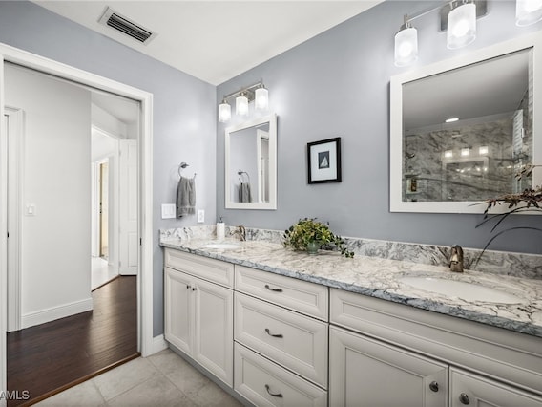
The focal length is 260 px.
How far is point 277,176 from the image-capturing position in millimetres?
2125

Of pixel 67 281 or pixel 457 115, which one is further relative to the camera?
pixel 67 281

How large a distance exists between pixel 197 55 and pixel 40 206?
2113 mm

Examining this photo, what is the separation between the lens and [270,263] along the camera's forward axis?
141 cm

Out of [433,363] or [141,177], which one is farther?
[141,177]

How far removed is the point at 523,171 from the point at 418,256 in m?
0.60

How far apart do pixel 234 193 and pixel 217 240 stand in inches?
18.2

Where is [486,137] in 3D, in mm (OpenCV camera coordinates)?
(1037, -320, 1271)

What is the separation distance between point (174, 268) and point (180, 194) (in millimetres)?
626

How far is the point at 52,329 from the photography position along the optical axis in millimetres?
2434

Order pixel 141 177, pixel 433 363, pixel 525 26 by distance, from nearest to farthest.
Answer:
pixel 433 363, pixel 525 26, pixel 141 177

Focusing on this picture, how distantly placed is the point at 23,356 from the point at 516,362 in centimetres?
298

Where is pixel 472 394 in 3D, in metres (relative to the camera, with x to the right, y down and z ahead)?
(0.63, 0.60, 0.83)

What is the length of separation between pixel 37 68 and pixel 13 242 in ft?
5.52

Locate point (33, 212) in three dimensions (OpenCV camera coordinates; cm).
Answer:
(-229, 9, 251)

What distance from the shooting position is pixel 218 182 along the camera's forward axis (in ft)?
8.59

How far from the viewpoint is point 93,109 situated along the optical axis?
3.60 metres

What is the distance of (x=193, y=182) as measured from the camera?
7.71ft

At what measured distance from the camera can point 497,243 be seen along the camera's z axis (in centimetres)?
125

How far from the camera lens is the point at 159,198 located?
219cm

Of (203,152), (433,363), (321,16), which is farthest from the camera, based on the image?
(203,152)

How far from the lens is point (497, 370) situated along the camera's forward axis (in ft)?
2.59

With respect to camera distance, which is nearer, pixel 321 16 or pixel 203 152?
pixel 321 16
